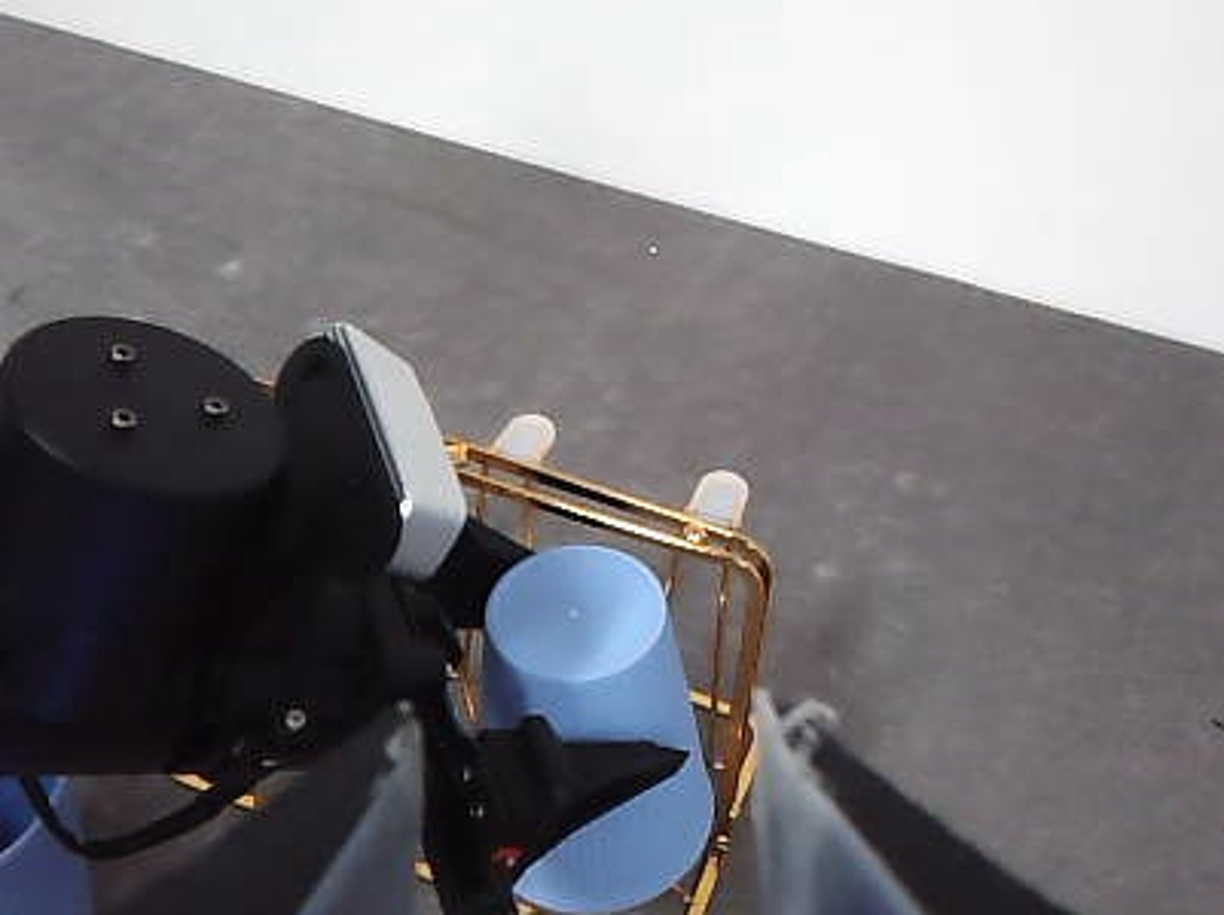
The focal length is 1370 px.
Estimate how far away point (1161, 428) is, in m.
0.753
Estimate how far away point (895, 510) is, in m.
0.697
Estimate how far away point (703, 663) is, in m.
0.615
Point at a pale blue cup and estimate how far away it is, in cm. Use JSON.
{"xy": [581, 654], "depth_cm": 31.6}
